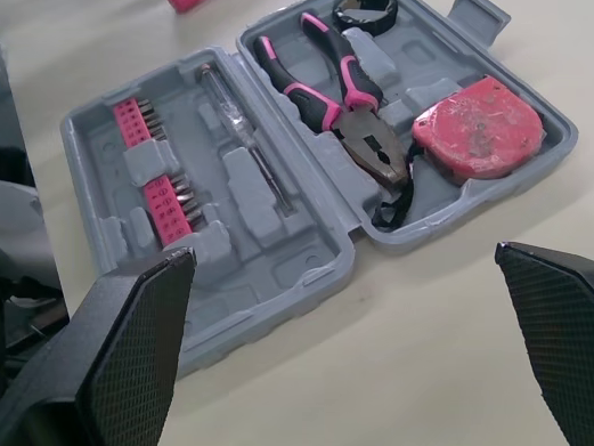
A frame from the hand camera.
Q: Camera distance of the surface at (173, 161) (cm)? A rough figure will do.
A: 27 centimeters.
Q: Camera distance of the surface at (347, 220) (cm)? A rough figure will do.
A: 22 centimeters.
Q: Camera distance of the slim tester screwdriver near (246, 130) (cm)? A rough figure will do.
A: 27 centimeters.
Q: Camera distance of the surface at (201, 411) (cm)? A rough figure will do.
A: 20 centimeters.
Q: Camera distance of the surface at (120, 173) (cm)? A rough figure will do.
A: 28 centimeters.
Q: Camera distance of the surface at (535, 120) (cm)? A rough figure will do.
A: 22 centimeters.
